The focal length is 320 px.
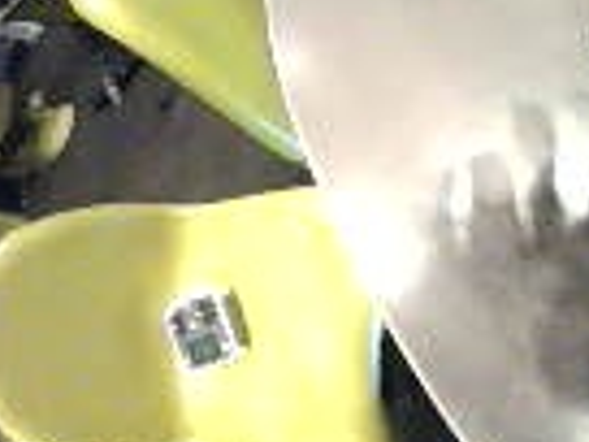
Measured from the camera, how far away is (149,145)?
157.5cm

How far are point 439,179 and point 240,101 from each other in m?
0.30

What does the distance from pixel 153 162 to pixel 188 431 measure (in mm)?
1292

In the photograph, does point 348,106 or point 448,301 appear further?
point 348,106

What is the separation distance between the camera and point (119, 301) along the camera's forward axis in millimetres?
566

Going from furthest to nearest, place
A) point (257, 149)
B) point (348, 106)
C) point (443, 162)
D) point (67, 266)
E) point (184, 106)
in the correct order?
point (184, 106) → point (257, 149) → point (67, 266) → point (348, 106) → point (443, 162)

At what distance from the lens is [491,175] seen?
130 millimetres

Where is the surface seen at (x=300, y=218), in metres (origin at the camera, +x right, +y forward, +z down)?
(0.010, 0.509, -0.004)

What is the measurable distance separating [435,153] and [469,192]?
2.3 centimetres

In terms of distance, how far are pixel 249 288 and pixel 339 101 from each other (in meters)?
0.45

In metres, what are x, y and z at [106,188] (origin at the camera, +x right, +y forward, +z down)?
(-1.016, 1.716, -0.240)

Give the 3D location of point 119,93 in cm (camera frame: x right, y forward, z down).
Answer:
(-93.7, 172.9, -77.0)

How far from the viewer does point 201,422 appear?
55.3cm

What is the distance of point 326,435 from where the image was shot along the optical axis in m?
0.42

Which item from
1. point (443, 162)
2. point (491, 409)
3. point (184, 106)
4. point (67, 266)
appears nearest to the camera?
point (491, 409)

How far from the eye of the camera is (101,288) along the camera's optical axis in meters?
0.54

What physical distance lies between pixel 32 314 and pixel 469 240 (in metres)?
0.60

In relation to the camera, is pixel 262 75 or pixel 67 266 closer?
pixel 262 75

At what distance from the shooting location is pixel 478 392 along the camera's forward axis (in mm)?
110

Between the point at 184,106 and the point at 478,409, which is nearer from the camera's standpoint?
the point at 478,409

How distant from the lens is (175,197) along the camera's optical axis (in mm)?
1415

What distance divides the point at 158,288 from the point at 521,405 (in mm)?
652

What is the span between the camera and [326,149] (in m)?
0.17
